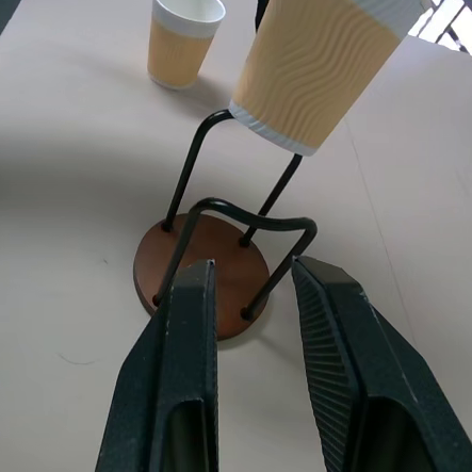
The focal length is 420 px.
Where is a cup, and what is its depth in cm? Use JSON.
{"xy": [182, 53], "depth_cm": 39.3}
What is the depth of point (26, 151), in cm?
33.1
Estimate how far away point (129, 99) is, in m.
0.405
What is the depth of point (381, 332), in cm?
6.9
